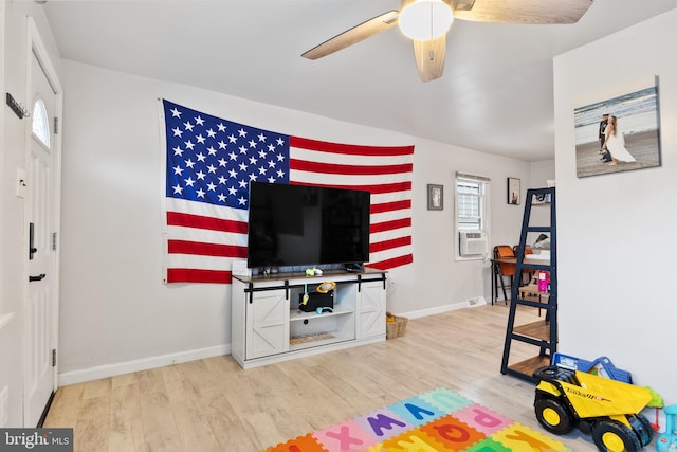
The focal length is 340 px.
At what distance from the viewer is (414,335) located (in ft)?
13.2

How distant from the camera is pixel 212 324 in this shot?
130 inches

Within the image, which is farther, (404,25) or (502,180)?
(502,180)

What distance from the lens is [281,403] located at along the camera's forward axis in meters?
2.42

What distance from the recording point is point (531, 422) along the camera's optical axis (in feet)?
7.20

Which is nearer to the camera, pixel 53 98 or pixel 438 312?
pixel 53 98

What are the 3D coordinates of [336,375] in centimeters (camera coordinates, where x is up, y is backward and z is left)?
(-126, -290, 1)

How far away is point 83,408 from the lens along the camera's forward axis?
92.0 inches

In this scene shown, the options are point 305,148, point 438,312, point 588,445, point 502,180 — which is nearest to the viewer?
point 588,445

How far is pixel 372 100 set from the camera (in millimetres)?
3504

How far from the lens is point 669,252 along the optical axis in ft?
6.77

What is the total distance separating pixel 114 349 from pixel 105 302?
1.33ft

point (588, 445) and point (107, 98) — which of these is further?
point (107, 98)

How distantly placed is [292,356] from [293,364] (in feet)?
0.45

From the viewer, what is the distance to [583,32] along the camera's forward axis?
7.59ft

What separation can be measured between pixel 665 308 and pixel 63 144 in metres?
4.31

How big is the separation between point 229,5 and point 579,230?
2780 mm

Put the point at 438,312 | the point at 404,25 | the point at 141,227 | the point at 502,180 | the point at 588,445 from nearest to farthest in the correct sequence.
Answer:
the point at 404,25
the point at 588,445
the point at 141,227
the point at 438,312
the point at 502,180

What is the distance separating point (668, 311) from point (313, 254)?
2.71 metres

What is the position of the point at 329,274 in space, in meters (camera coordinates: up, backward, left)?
(-0.51, -3.62, 0.09)

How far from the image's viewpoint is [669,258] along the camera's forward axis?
206cm

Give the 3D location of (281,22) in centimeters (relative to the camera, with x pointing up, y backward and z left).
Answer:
(130, -221, 36)

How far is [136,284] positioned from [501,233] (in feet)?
18.2
